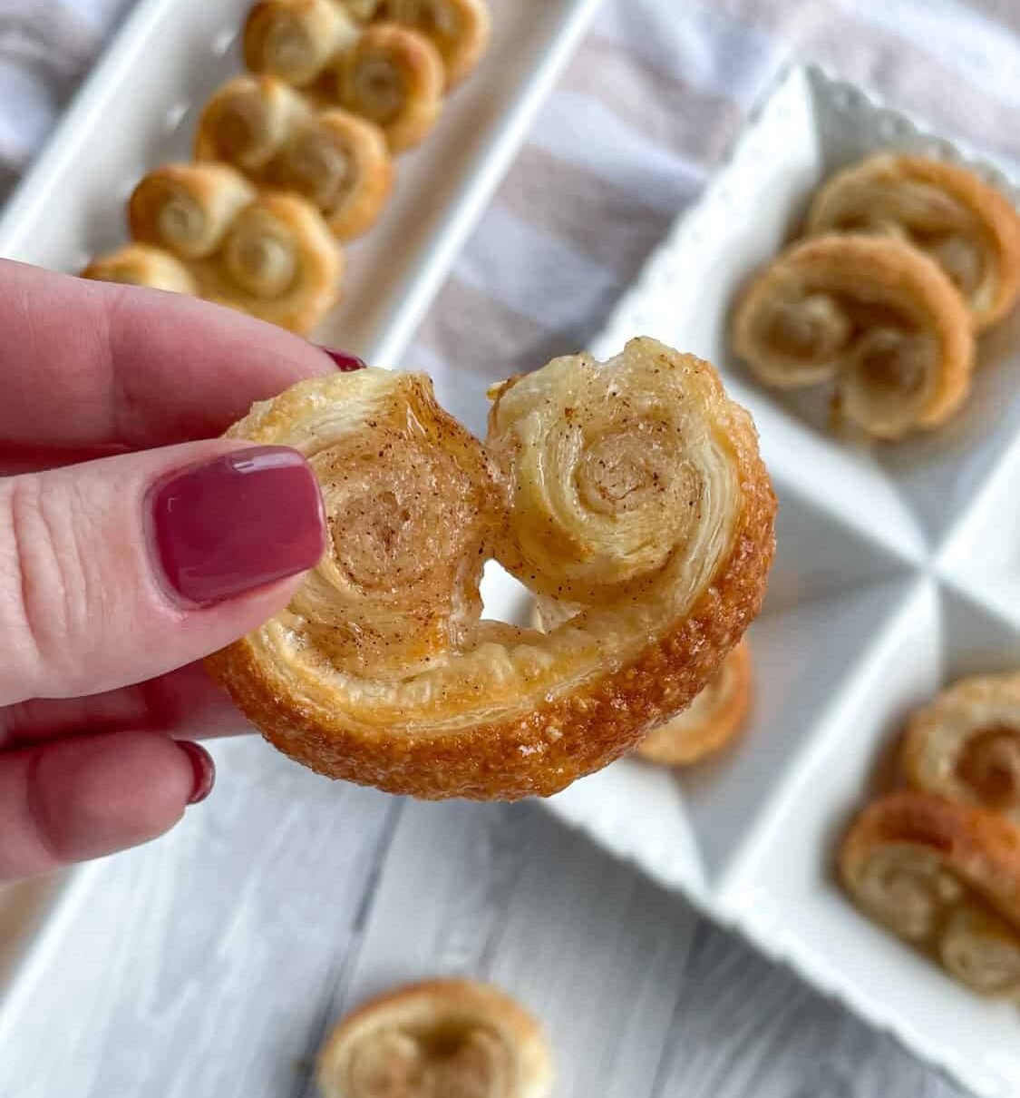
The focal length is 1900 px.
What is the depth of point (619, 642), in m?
0.16
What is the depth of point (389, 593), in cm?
15.8
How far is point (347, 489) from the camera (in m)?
0.16
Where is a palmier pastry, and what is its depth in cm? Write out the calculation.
Location: (542, 511)
Edges: (235, 700), (757, 449)
Apparent size = √((757 − 235)² + (700 − 449)²) = 579 px
Actual size ≈ 4.8 cm
Depth = focal length × actual size / apparent size = 1900 × 4.8 / 579 = 15.8 cm
